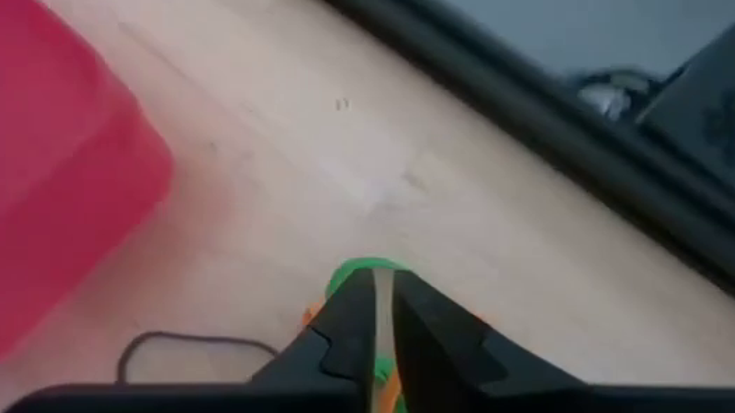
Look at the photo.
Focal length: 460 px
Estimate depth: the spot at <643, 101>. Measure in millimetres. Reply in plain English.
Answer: Estimated at 180 millimeters.
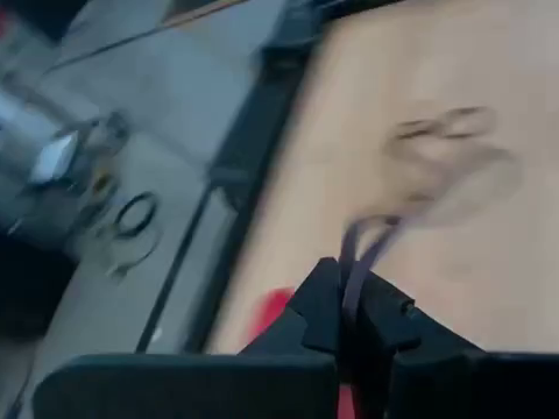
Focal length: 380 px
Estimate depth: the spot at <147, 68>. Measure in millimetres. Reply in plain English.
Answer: Estimated at 2953 millimeters.
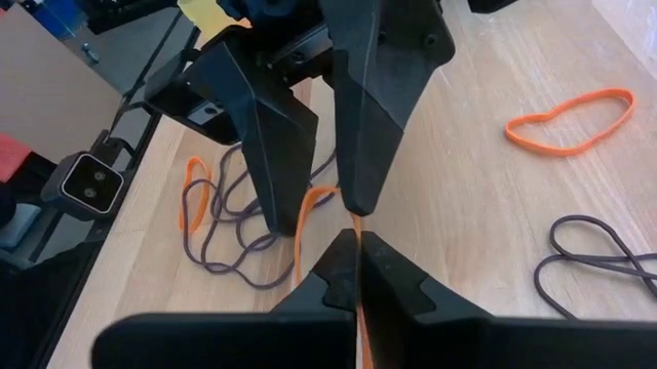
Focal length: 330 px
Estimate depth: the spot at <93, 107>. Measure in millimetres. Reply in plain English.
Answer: Estimated at 2038 millimeters.
